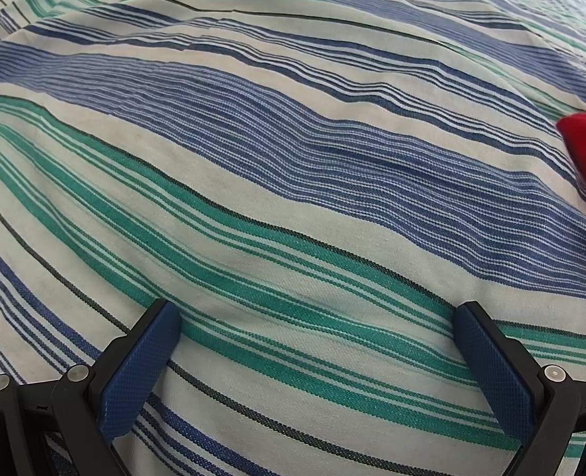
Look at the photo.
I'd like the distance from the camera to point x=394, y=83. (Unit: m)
0.141
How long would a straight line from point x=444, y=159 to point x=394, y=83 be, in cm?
5.2
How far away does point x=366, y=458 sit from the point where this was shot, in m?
0.065
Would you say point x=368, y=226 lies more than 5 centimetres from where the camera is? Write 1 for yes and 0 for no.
1
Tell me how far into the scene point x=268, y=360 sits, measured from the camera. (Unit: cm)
8.0
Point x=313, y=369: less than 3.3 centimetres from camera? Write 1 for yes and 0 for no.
0
